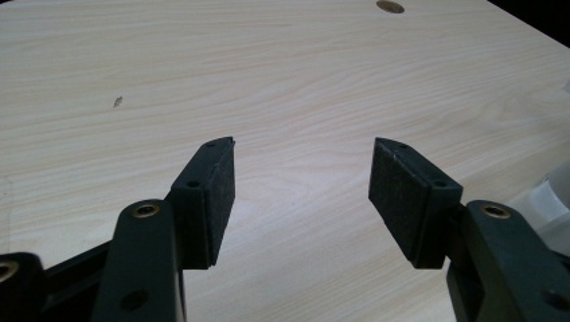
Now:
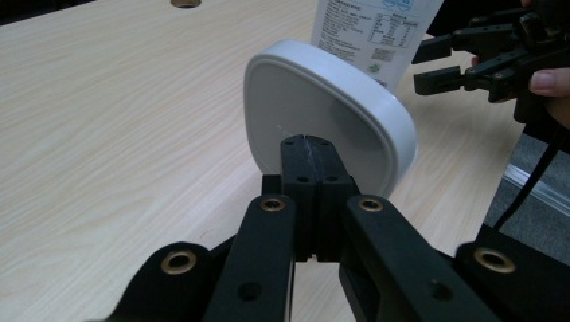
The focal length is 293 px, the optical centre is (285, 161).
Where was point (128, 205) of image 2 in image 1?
[341, 165]
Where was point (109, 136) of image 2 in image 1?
[326, 100]
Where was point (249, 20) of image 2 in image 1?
[451, 38]
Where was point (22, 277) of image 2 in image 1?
[256, 189]
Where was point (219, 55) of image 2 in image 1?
[423, 61]
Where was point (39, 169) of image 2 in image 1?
[270, 108]
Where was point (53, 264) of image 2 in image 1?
[279, 190]
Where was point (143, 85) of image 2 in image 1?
[354, 66]
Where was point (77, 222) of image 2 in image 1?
[298, 162]
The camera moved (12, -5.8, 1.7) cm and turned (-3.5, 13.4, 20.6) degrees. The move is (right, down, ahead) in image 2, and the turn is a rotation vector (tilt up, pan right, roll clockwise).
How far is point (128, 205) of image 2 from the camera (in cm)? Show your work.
Same point in image 1: (341, 165)
Lens distortion: small
With the camera's turn undone = (341, 165) rotated by (3.5, -13.4, -20.6) degrees = (268, 140)
Shift in x = 268 - 128 = 140 px
Pixels from centre = 268 - 285 = -17 px
Depth = (focal length × move right - pixels from centre × move ahead) / shift = (293 × 12 - (-17) × 1.7) / 140 = (3516 - (-28.9)) / 140 = 3544.9 / 140 = 25.3 cm
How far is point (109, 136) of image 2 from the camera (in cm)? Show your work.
Same point in image 1: (326, 100)
Lens distortion: small
With the camera's turn undone = (326, 100) rotated by (3.5, -13.4, -20.6) degrees = (231, 83)
Shift in x = 231 - 109 = 122 px
Pixels from centre = 231 - 285 = -54 px
Depth = (focal length × move right - pixels from centre × move ahead) / shift = (293 × 12 - (-54) × 1.7) / 122 = (3516 - (-91.8)) / 122 = 3607.8 / 122 = 29.6 cm
